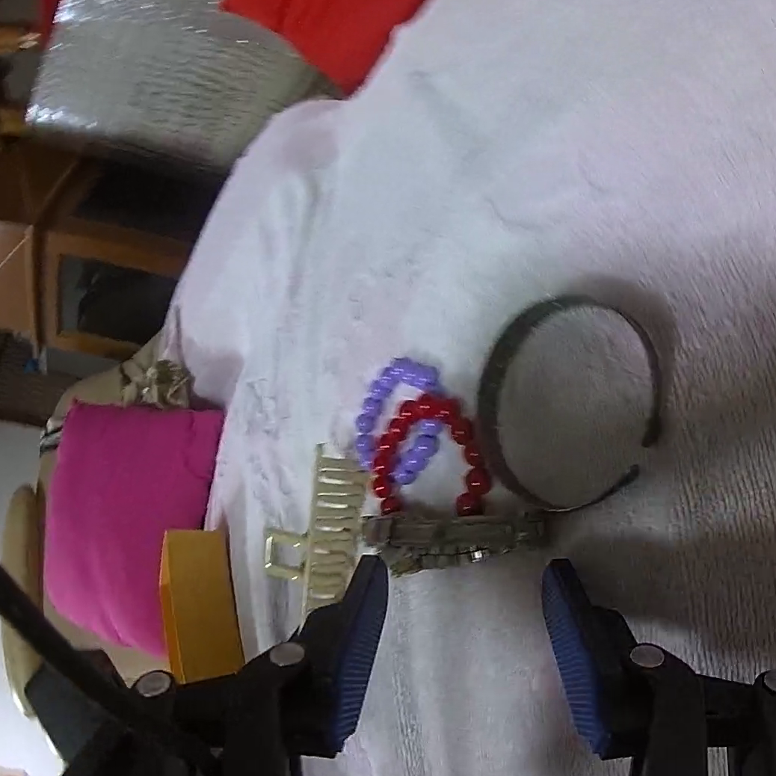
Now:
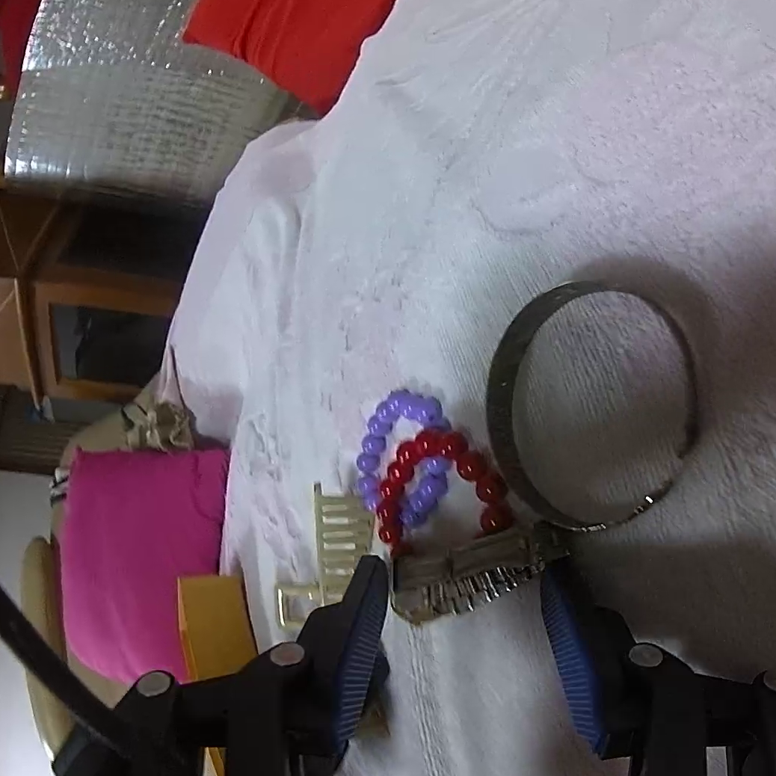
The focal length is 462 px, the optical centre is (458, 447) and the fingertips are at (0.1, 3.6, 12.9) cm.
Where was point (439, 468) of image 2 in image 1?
[433, 429]
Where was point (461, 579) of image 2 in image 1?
[449, 545]
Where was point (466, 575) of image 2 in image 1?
[455, 544]
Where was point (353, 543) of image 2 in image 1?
[346, 504]
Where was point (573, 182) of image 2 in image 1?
[577, 186]
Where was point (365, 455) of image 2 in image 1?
[364, 416]
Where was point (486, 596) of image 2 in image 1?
[468, 558]
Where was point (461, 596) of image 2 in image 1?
[444, 556]
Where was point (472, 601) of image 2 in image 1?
[454, 561]
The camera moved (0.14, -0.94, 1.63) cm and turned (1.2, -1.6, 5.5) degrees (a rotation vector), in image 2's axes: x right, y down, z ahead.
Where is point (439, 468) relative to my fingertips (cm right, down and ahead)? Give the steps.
Same point in image 1: (433, 429)
Lens distortion: small
With the camera's turn undone = (433, 429) rotated by (-1.2, 1.6, -5.5) degrees = (445, 441)
Parallax in y = 441 − 468 = -27 px
Pixels from centre = 441 − 447 = -6 px
Depth = (focal length × move down − pixels from centre × move ahead) ÷ parallax = (462 × (-0.94) − (-6) × 1.63) ÷ (-27) = (-434.28 − (-9.78)) ÷ (-27) = -424.5 ÷ (-27) = 15.7 cm
Right of the camera = (x − centre x) × depth ÷ focal length = (439 − 458) × 15.7 ÷ 462 = -0.6 cm
Down from the camera = (y − centre y) × depth ÷ focal length = (468 − 447) × 15.7 ÷ 462 = 0.7 cm
From the fingertips = (right, down, depth) − fingertips = (-0.6, 0.7, 15.7) − (0.1, 3.6, 12.9) = (-0.7, -2.9, 2.8) cm
Between the fingers? no
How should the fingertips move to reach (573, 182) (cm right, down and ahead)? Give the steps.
Same point in image 1: (577, 186)
Lens distortion: too large to triangulate
Depth ≈ 11.5 cm
Right of the camera ≈ 3.3 cm
Down from the camera ≈ -7.7 cm
From the fingertips = (right, down, depth) − fingertips = (3.3, -7.7, 11.5) − (0.1, 3.6, 12.9) = (3.2, -11.3, -1.4) cm
Between the fingers? no
